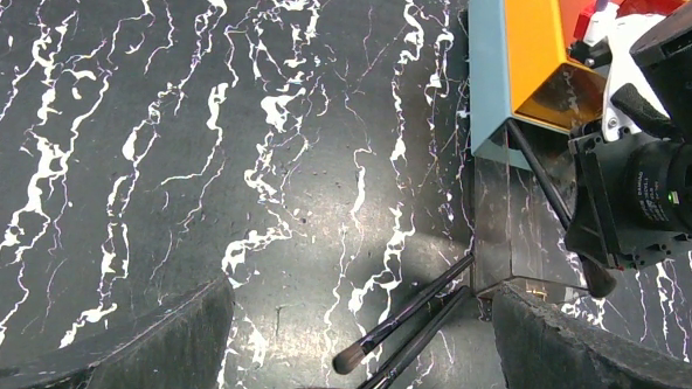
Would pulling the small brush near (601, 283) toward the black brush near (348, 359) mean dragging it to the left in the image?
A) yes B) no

A

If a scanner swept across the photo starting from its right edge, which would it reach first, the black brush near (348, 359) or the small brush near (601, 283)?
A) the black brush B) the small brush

B

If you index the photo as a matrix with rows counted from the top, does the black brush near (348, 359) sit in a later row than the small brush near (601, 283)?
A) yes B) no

A

